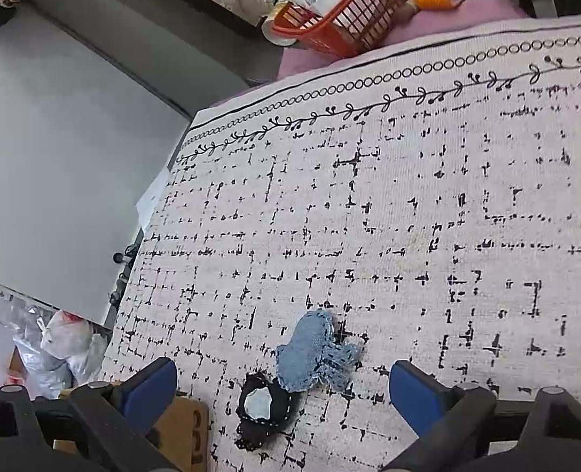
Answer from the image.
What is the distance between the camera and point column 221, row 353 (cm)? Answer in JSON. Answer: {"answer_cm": 35.5}
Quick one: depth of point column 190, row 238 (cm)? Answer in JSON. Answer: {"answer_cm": 44.8}
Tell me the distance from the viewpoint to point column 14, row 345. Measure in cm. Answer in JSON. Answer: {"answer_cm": 200.8}
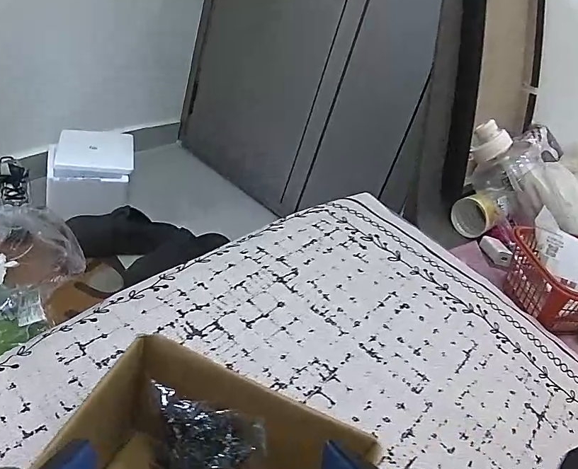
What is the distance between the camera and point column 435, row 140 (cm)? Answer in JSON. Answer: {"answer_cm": 72.7}
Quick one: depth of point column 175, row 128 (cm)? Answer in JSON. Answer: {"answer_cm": 162.1}
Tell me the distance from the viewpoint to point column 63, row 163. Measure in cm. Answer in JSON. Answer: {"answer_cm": 113.5}
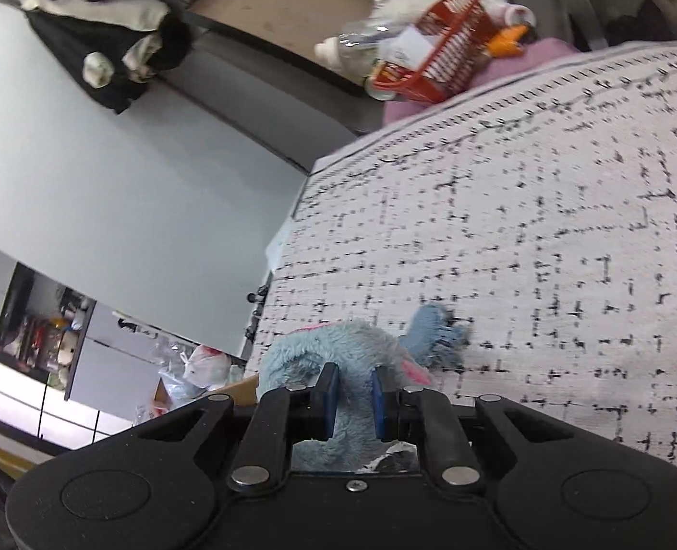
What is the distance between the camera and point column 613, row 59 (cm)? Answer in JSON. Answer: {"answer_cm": 22.4}
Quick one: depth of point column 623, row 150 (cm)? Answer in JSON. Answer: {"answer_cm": 20.4}
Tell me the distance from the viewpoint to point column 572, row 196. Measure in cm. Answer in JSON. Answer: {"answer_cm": 23.5}
